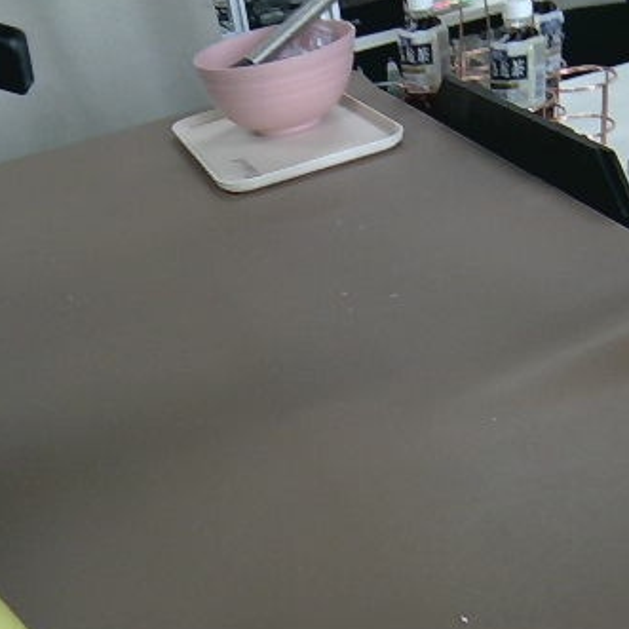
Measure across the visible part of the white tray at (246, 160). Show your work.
True size ≈ 25.5 cm
Edges: (192, 155), (402, 131)
Size in the image = sqrt((402 - 192)^2 + (155 - 131)^2) = 211 px
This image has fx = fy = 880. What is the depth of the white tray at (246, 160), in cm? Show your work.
Depth = focal length * true size / size in the image = 880 * 25.5 / 211 = 106.4 cm
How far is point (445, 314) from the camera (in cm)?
66.1
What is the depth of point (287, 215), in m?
0.872
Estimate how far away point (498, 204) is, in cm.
80.0
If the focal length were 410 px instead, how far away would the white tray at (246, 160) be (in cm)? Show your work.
Depth = focal length * true size / size in the image = 410 * 25.5 / 211 = 49.5 cm
